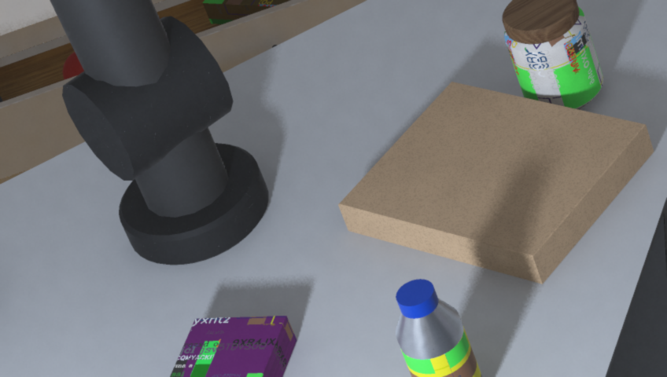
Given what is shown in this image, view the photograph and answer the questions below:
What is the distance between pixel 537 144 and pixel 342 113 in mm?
241

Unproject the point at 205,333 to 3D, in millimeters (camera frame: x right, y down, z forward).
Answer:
(-105, 119, 2184)

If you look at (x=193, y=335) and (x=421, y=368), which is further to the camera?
(x=193, y=335)

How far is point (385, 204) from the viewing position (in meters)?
2.24

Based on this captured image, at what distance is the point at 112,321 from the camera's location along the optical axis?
2283 mm

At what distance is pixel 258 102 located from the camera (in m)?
2.47

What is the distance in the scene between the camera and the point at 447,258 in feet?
7.26

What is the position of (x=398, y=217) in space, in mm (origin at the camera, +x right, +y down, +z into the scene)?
(54, 24, 2222)

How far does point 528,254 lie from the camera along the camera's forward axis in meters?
2.13

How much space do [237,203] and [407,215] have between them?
0.17m

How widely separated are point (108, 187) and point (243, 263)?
206mm

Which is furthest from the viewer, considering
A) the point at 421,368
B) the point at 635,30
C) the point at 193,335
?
the point at 635,30

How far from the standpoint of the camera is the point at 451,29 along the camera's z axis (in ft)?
8.09

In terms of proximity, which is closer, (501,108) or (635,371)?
(635,371)

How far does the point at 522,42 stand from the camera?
2.27 meters

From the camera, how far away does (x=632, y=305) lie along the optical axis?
1.94 meters

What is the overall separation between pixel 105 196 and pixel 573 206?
482 millimetres

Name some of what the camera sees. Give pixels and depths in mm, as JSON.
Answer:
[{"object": "box", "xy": [497, 181], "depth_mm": 2219}]
